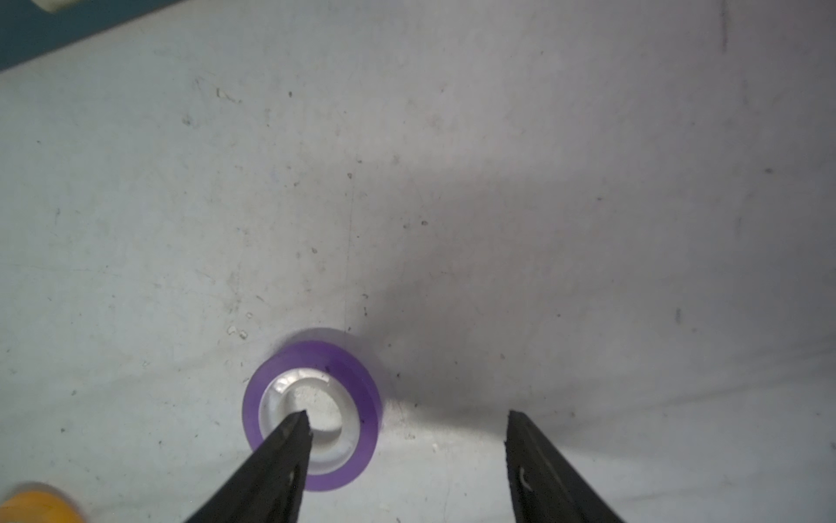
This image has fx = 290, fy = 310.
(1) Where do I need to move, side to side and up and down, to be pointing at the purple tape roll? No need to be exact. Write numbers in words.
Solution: left by three centimetres, up by one centimetre
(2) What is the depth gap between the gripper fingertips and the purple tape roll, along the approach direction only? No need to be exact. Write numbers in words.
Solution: two centimetres
